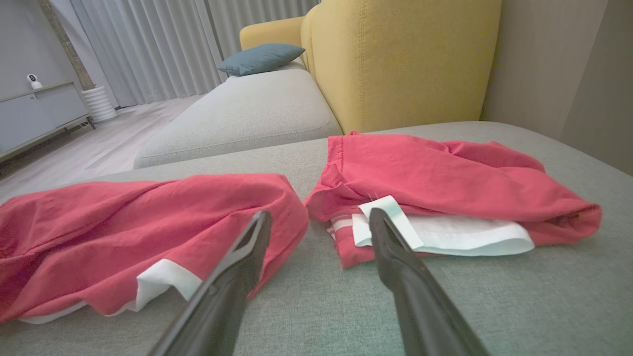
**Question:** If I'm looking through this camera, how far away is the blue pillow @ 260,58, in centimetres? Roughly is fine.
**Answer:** Around 154 cm.

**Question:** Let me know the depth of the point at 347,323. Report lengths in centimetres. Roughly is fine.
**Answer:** Around 16 cm.

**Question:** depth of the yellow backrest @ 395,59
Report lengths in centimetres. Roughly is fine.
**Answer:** Around 48 cm.

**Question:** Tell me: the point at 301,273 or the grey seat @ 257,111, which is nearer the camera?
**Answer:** The point at 301,273.

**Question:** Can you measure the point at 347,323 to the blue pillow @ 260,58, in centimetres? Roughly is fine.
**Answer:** Around 173 cm.

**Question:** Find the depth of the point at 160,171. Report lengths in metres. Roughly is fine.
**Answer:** Around 0.40 m.

